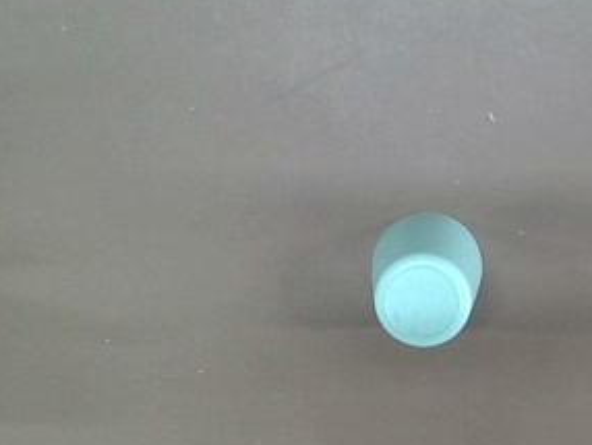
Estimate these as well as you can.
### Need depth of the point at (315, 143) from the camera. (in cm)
Approx. 53.8 cm

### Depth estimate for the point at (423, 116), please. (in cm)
Approx. 52.1 cm

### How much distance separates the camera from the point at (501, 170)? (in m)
Approx. 0.517 m

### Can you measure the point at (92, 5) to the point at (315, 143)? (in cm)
Approx. 17.1 cm

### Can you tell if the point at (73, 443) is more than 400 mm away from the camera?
Yes

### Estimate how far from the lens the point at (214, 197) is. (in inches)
Approx. 22.0 in

